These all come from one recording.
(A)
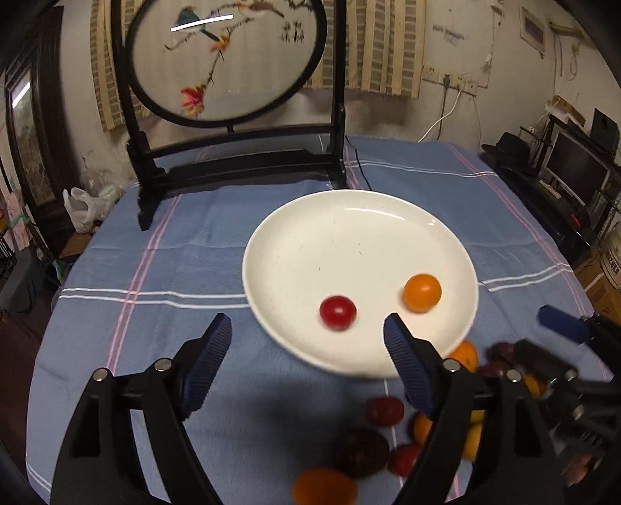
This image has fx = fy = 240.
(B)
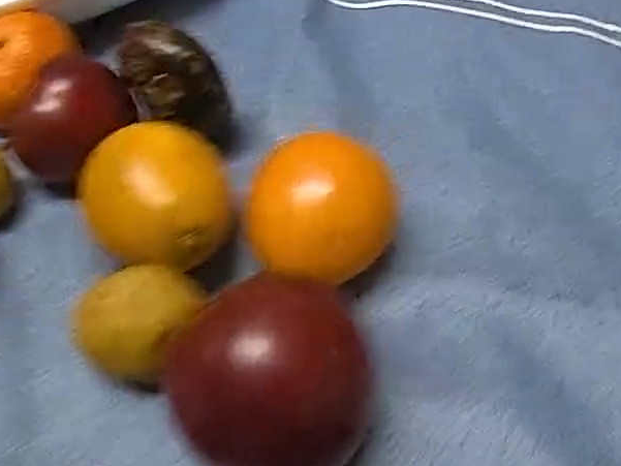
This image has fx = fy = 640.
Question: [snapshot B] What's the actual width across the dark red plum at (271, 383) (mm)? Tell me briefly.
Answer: The dark red plum at (271, 383) has a width of 38 millimetres.

